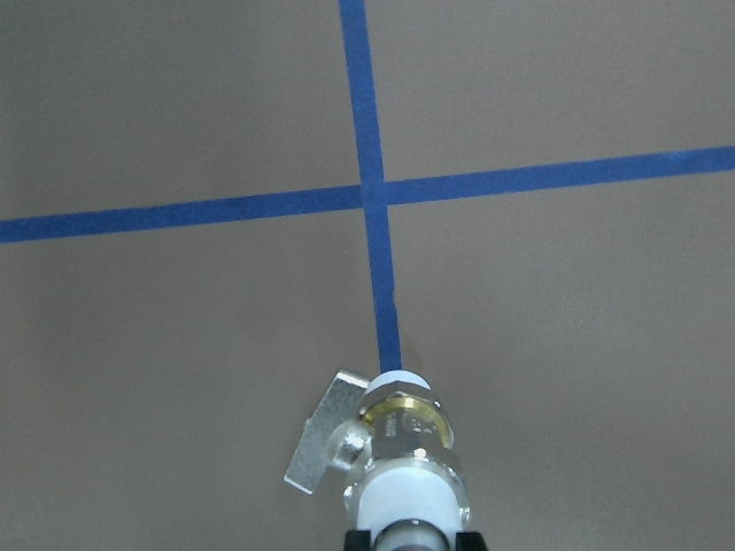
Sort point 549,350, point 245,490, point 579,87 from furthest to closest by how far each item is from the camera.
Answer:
point 245,490 → point 549,350 → point 579,87

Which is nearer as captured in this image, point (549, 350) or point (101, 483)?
point (549, 350)

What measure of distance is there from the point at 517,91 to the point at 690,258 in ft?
0.344

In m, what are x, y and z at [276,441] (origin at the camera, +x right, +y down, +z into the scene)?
(-0.044, 0.081, 0.254)

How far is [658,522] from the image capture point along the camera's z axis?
0.260 meters

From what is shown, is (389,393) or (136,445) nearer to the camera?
(389,393)

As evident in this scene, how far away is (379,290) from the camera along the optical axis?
23.6cm

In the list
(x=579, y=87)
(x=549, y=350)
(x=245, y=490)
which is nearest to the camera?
(x=579, y=87)

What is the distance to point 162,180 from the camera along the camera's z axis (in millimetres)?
226

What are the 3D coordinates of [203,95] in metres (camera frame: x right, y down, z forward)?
(-0.067, -0.073, 0.218)

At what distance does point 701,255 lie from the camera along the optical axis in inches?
8.98

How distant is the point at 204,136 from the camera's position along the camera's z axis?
22.1 cm

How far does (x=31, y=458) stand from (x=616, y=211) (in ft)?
0.976

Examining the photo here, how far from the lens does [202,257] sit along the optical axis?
23.4 cm

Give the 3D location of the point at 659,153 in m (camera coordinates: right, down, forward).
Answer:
(0.121, -0.050, 0.219)

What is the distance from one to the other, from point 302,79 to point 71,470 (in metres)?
0.218

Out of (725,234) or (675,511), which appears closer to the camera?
(725,234)

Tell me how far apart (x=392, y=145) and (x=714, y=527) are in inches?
9.60

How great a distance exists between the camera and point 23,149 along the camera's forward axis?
22.4 centimetres

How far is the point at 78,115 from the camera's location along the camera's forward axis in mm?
221

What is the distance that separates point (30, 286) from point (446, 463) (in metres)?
0.197

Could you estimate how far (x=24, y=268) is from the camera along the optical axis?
0.237m
